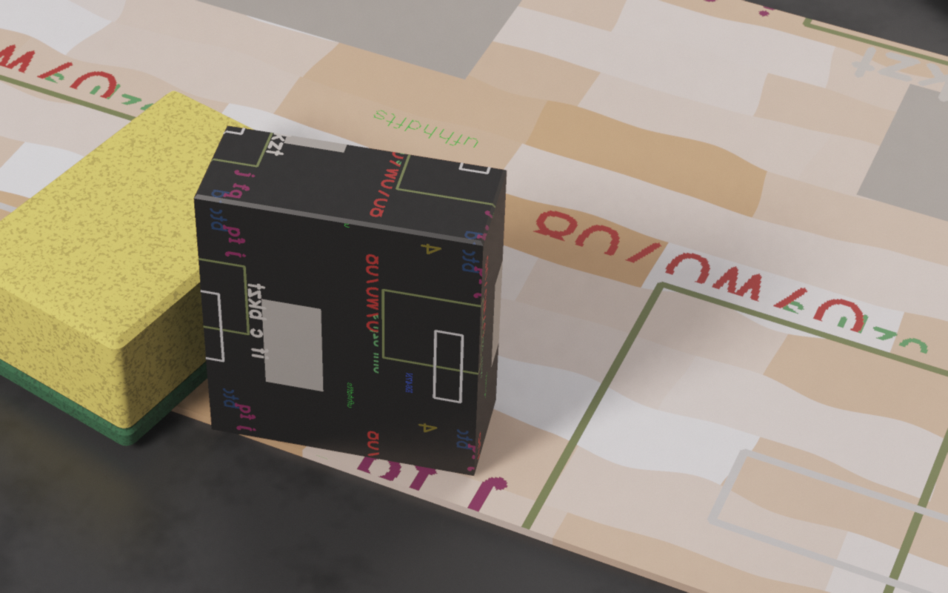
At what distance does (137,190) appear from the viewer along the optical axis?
24.90 inches

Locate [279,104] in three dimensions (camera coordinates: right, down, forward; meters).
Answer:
(-0.062, -0.061, 0.725)

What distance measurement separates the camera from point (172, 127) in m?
0.65

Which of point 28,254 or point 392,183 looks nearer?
point 392,183

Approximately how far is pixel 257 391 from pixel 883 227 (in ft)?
0.67

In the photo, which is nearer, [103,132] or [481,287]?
[481,287]

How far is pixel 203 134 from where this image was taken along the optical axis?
2.135ft

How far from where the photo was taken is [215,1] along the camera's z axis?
2.505 ft

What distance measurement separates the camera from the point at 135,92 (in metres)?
0.73

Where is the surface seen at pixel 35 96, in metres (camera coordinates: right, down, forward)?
(-0.140, -0.064, 0.724)

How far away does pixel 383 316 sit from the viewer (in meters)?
0.58

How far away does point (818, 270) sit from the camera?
0.68 m

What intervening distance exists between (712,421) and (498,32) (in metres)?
0.18

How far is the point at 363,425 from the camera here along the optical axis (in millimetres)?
607

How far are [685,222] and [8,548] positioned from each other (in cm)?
22.7

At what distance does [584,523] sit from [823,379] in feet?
0.29

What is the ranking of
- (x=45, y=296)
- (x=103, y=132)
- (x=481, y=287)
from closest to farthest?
(x=481, y=287), (x=45, y=296), (x=103, y=132)
